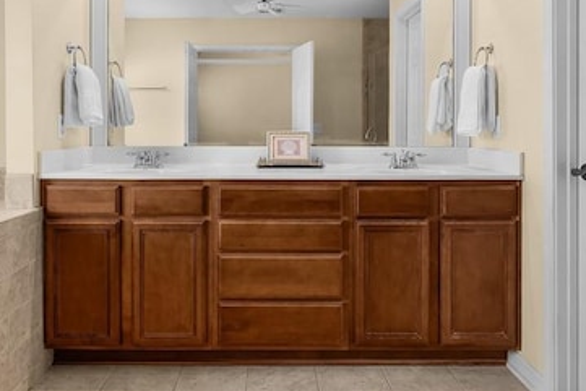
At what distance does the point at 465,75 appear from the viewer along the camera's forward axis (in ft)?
8.95

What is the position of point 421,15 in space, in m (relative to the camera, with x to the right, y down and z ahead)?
(0.70, -0.98, 3.00)

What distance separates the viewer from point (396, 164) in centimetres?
298

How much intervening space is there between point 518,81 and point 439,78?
1.84 feet

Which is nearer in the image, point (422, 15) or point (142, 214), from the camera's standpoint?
point (142, 214)

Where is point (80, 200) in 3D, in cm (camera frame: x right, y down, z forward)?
(-94, 2, 246)

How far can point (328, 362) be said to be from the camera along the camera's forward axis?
267cm

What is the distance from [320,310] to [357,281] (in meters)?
0.21

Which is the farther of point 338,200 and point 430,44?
point 430,44

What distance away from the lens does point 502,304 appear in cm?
258

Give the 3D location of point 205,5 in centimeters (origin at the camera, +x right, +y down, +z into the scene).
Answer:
(-48, -103, 296)

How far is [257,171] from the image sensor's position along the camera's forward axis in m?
2.56

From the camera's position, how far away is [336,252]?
8.33 ft

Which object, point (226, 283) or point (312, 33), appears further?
point (312, 33)

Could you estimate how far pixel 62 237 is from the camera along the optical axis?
2.48 metres

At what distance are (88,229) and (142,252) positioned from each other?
0.84ft

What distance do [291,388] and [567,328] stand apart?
3.67ft

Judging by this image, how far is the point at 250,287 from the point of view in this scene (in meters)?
2.54

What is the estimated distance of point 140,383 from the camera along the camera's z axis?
2.48m

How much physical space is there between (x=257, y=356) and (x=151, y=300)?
55cm

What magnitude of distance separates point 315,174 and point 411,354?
95 cm
